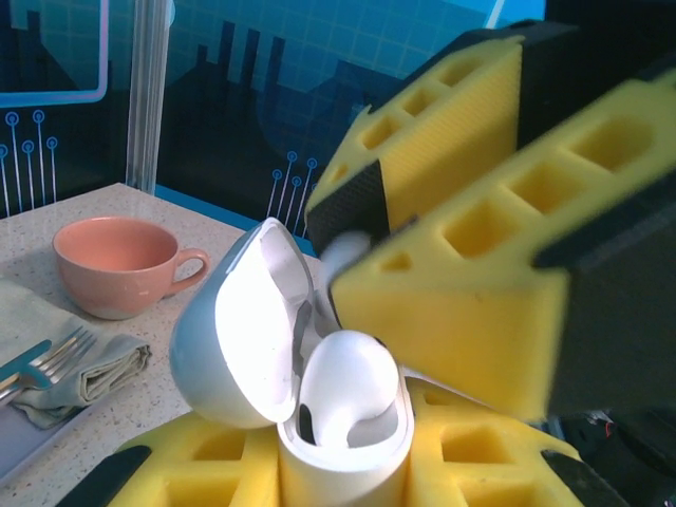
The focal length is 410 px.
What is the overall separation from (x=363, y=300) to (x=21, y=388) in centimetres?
36.3

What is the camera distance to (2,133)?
0.505 meters

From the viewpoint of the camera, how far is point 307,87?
2.114 ft

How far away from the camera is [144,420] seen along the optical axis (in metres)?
0.342

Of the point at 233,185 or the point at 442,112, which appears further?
the point at 233,185

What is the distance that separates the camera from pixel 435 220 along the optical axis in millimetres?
70

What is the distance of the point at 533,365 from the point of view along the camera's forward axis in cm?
6.1

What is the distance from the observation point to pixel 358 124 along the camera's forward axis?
0.108m

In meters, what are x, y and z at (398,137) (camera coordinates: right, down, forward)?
(0.014, -0.026, 0.093)

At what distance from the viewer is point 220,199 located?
75.8cm

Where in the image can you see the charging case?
[228, 338]

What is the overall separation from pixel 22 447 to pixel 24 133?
0.421 meters

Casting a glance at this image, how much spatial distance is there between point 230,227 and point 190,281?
0.738 ft

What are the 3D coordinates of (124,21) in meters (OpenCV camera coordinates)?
(-0.325, -0.352, 0.619)

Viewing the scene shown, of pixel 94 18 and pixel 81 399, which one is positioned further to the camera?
pixel 94 18

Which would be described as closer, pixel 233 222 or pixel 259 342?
pixel 259 342

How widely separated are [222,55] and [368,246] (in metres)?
0.675

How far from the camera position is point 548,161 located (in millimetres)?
64
